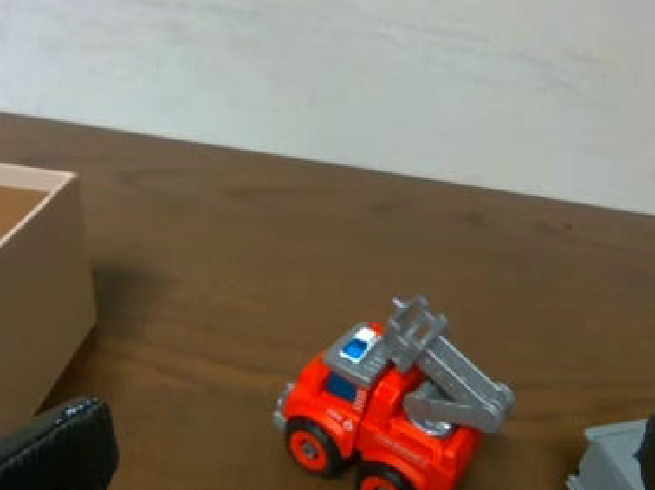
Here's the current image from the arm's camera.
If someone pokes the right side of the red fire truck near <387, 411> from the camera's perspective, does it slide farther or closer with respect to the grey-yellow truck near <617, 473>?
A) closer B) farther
B)
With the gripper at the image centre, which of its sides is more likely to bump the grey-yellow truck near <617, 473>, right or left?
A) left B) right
B)
